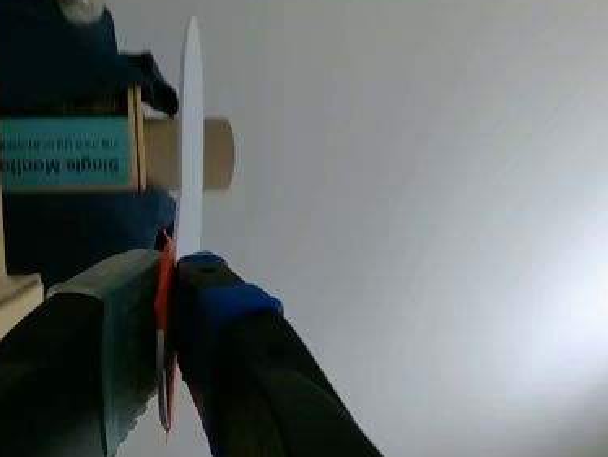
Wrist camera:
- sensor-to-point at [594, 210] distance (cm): 135.6
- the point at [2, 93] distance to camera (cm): 55.3
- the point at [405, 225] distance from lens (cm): 134.0
